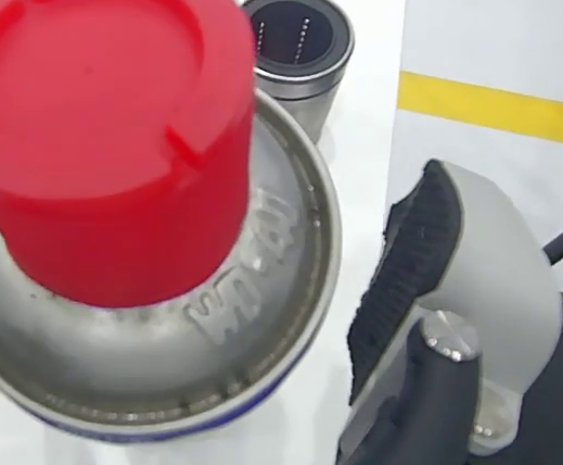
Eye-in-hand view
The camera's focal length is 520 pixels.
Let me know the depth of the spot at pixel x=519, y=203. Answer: 107.5 cm.
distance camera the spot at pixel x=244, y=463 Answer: 21.3 cm.
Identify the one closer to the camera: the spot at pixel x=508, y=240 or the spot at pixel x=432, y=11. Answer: The spot at pixel x=508, y=240.
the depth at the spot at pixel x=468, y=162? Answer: 109.8 cm.
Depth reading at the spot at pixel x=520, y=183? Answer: 109.4 cm.
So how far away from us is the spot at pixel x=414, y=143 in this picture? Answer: 110.4 cm.
